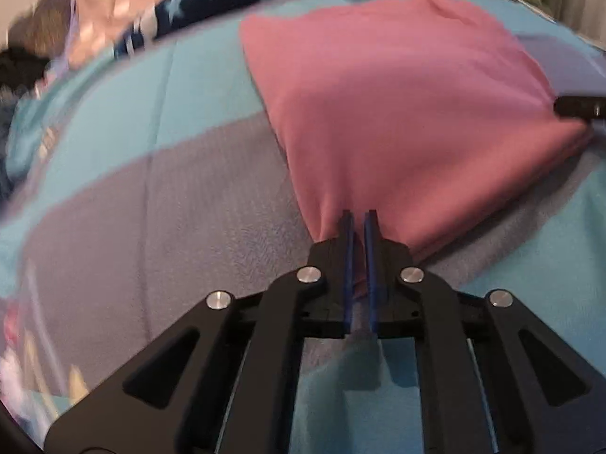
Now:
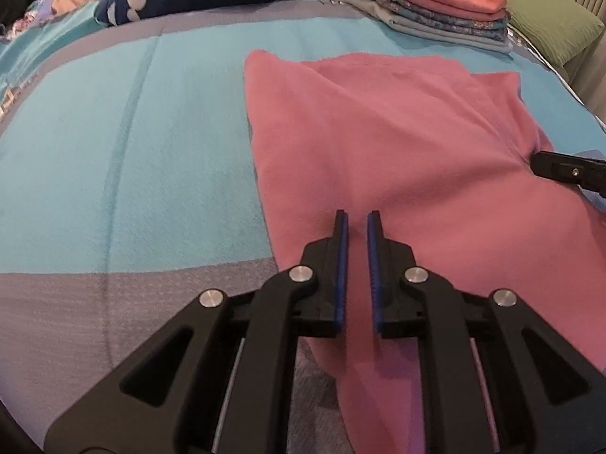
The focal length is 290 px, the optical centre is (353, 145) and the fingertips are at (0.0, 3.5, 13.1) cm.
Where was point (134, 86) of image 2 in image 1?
[161, 83]
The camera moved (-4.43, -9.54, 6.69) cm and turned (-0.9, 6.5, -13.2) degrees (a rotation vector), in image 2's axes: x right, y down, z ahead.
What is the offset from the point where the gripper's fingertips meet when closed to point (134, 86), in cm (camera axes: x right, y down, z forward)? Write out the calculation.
Same point in image 1: (161, 83)
Lens distortion: too large to triangulate
Estimated depth ≈ 18.3 cm
Right of the camera ≈ -18.0 cm
Down from the camera ≈ -4.9 cm
Offset = (right, down, depth) - fingertips = (-18.0, -4.9, 18.3) - (0.0, 3.5, 13.1) = (-18.0, -8.4, 5.2) cm
Would the fingertips close on that exact spot? no
